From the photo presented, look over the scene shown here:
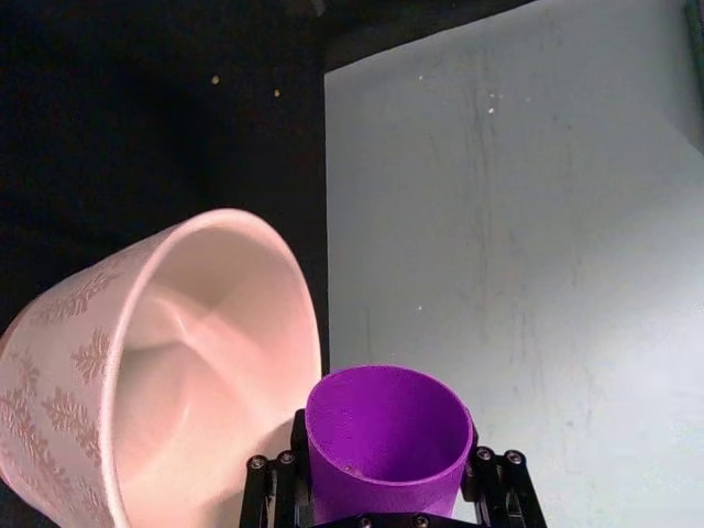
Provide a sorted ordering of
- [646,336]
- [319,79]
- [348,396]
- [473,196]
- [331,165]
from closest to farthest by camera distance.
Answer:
[348,396] < [319,79] < [646,336] < [473,196] < [331,165]

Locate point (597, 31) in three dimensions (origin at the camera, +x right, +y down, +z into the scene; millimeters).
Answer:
(398, -377, 692)

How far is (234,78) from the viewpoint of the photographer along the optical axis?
1.045 feet

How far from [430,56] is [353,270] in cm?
41.0

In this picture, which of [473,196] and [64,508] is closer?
[64,508]

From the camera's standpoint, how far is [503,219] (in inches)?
27.31

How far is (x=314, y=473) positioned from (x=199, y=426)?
0.108m

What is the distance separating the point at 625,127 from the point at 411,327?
0.453 m

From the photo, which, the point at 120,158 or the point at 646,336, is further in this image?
the point at 646,336

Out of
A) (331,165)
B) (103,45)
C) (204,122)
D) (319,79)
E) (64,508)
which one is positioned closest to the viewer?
(64,508)

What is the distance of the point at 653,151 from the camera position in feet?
2.101

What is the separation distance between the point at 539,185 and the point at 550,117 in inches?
4.55

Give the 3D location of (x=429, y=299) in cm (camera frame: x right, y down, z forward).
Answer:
(12.9, 5.8, 71.4)

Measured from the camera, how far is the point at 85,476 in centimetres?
10.8

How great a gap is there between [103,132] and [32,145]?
37 millimetres

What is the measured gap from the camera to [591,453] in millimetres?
607

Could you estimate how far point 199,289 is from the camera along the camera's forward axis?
21.0 cm

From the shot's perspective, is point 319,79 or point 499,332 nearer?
point 319,79

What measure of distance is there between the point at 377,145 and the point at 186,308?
0.630m

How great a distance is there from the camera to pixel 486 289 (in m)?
0.686

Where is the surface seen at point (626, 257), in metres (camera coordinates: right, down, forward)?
(0.404, -0.010, 0.630)

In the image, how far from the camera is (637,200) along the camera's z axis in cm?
63.7

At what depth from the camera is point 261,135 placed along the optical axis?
1.143 ft
